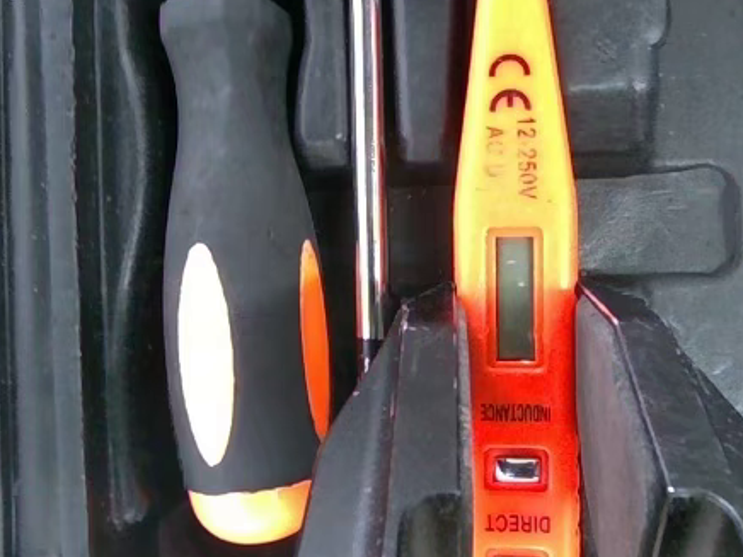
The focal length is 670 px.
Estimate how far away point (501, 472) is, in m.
0.09
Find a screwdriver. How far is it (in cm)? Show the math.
Location: (244, 305)
Endpoints: (169, 207), (303, 195)
Size in the image = sqrt((303 - 169)^2 + (207 - 195)^2) = 135 px
Real size ≈ 2.0 cm
Depth = focal length * real size / size in the image = 670 * 2.0 / 135 = 9.9 cm
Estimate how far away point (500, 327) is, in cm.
9.2
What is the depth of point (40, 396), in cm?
9.7
